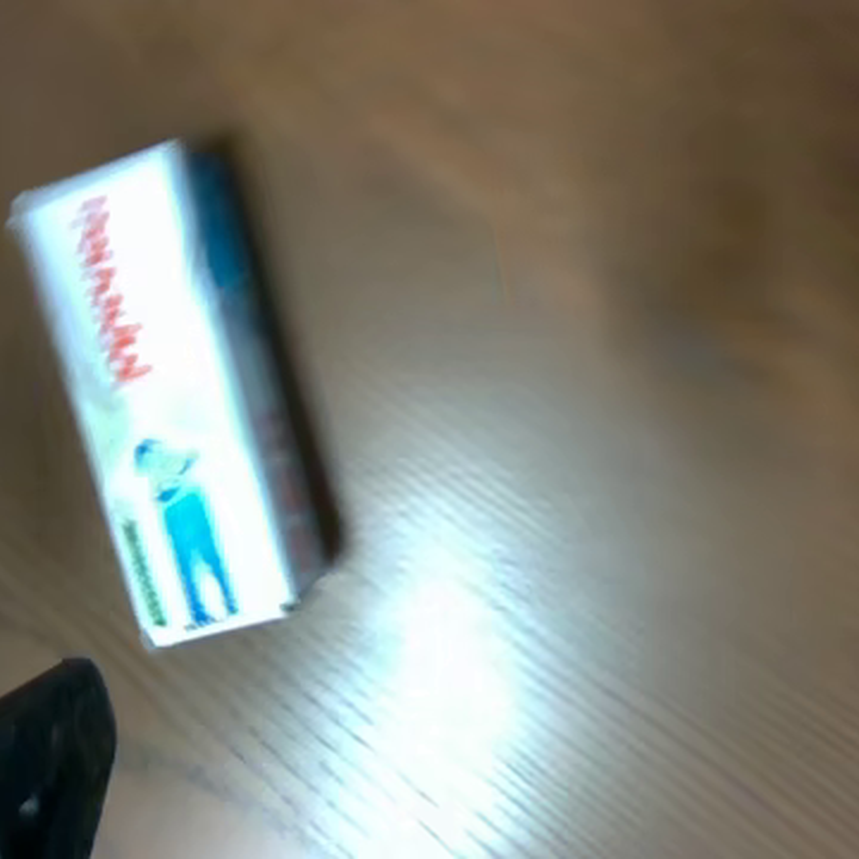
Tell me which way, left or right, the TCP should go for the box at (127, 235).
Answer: left
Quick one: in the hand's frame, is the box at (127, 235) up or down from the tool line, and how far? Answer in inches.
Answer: 1.4 inches up
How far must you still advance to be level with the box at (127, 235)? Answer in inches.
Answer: 4.8 inches
